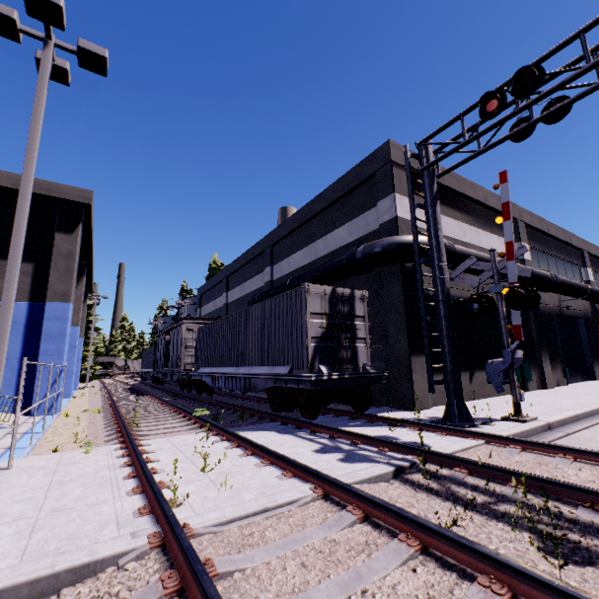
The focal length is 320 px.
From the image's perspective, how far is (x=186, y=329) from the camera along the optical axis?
21163 mm

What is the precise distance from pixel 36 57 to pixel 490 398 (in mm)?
19604

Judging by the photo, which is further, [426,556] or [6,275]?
[6,275]

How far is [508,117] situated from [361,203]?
7.25 m

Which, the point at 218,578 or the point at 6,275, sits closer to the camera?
the point at 218,578

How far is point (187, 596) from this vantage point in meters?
2.51

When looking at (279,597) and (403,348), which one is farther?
(403,348)

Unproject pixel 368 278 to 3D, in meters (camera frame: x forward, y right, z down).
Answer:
(13.94, 3.08, -0.93)

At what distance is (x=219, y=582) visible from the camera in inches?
109

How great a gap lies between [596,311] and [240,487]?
99.4ft

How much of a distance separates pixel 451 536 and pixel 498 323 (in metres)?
15.6

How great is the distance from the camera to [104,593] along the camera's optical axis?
2793mm

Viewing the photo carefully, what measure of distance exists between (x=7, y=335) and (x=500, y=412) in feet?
43.9

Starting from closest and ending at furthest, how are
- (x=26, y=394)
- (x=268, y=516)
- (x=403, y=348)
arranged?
(x=268, y=516), (x=403, y=348), (x=26, y=394)

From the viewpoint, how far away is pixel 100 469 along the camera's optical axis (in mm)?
5856

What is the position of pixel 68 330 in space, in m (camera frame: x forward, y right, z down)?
(15.00, -10.80, 1.42)

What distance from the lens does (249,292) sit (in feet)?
82.9

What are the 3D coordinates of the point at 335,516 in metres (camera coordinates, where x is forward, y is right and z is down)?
(3.77, 0.43, 2.59)

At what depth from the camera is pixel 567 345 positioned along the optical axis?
2079cm

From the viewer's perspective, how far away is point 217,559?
3.00 m

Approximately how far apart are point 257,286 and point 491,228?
15741 millimetres

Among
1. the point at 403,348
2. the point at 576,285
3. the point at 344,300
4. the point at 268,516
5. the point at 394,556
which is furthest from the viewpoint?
the point at 576,285

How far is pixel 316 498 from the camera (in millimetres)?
4319
